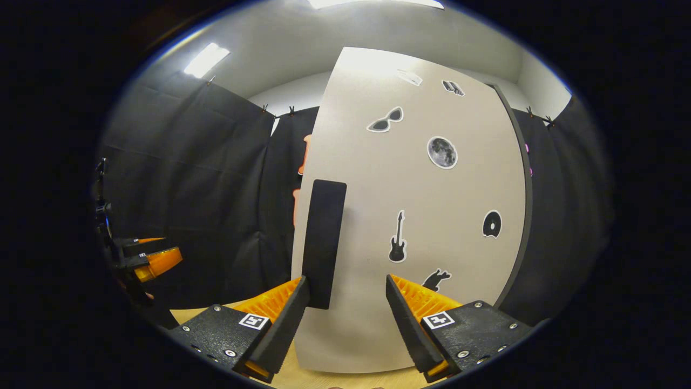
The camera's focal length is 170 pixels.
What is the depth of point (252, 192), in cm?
79.2
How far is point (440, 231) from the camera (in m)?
0.179
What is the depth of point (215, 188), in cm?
75.5
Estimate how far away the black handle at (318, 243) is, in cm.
15.4
